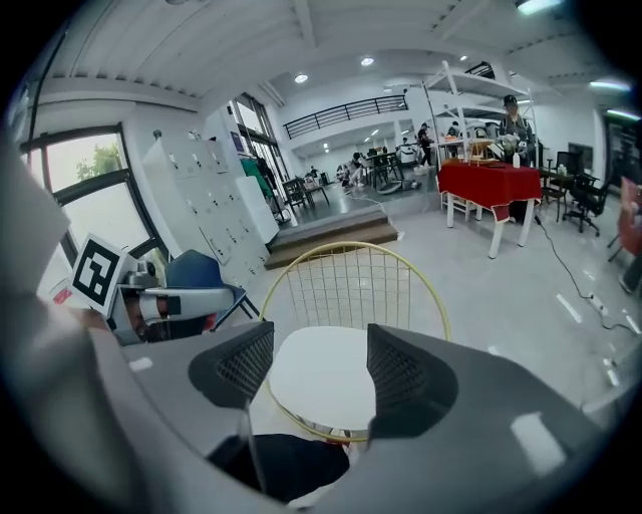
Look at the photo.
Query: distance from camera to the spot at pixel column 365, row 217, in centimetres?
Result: 205.0 cm.
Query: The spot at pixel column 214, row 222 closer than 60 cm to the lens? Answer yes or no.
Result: No.
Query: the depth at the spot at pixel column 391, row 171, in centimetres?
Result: 345.8 cm.
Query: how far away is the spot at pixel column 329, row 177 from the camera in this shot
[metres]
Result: 5.160 m.
